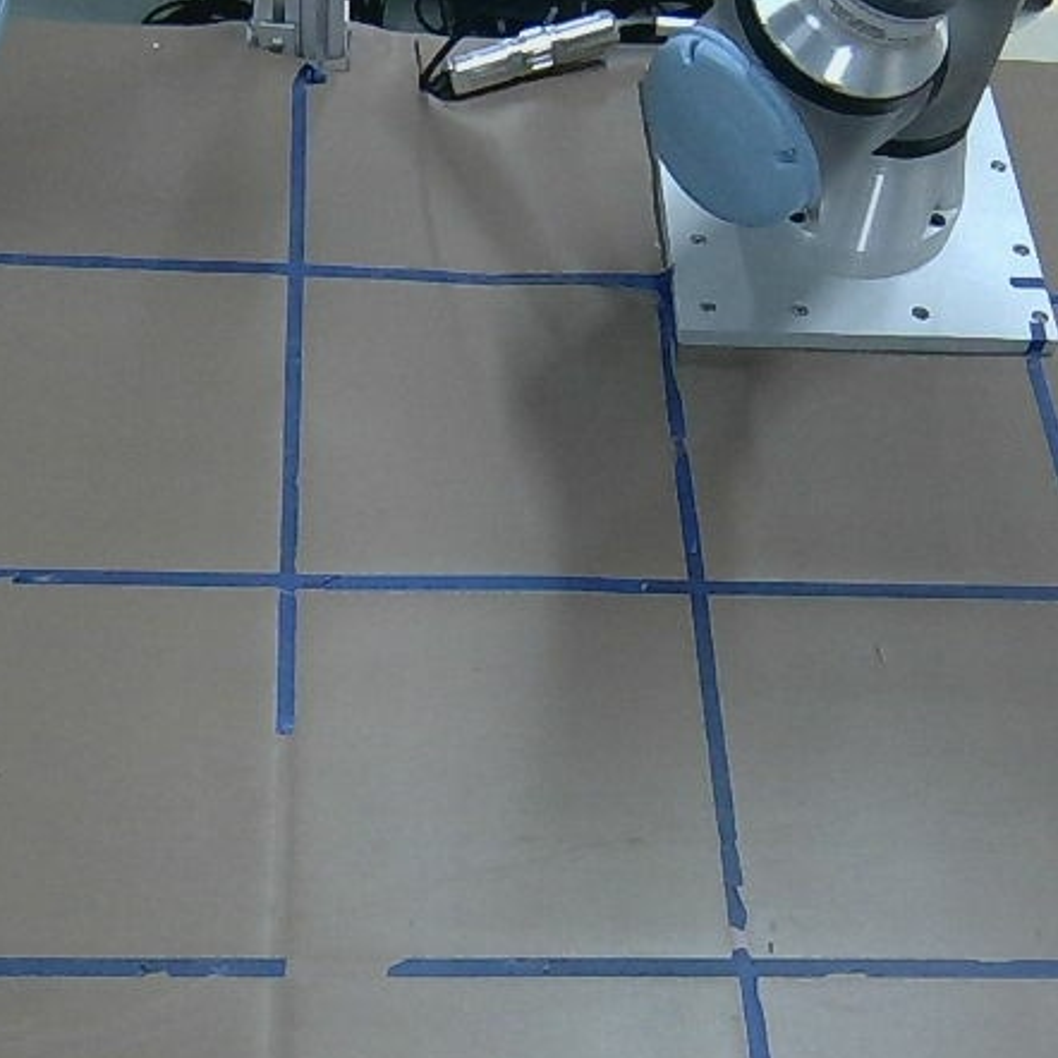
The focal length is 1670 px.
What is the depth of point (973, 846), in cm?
90.5
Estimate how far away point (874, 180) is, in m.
1.046
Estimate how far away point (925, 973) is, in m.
0.869
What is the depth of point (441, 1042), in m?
0.835
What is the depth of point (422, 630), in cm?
95.4
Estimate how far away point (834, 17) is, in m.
0.835
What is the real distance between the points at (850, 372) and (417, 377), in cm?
28.0
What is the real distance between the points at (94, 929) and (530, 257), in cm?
53.5
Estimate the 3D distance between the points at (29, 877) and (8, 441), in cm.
29.1
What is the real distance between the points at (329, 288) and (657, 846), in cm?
43.9
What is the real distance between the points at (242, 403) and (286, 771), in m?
0.261
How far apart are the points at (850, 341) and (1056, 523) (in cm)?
17.7
